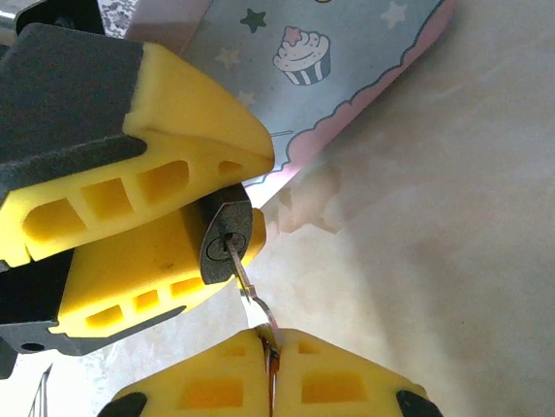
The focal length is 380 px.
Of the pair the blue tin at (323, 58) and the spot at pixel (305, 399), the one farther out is the blue tin at (323, 58).
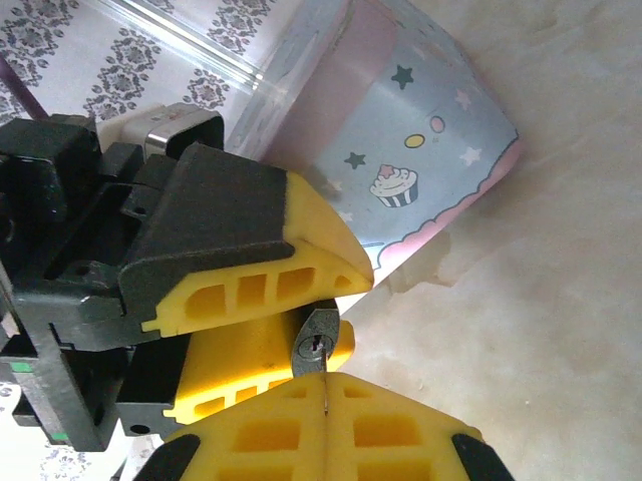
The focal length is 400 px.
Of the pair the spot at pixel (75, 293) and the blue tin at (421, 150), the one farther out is the blue tin at (421, 150).
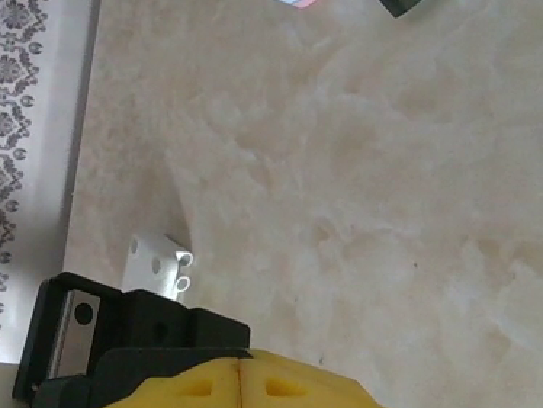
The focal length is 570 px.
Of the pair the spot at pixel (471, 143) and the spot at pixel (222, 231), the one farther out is the spot at pixel (222, 231).
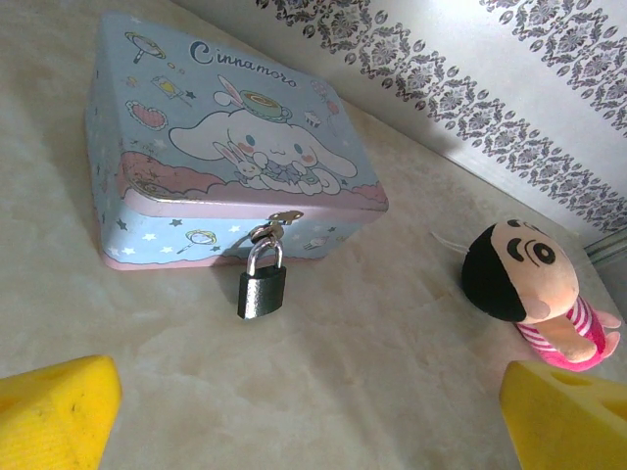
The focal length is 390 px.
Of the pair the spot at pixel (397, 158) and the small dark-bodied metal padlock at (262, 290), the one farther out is the spot at pixel (397, 158).
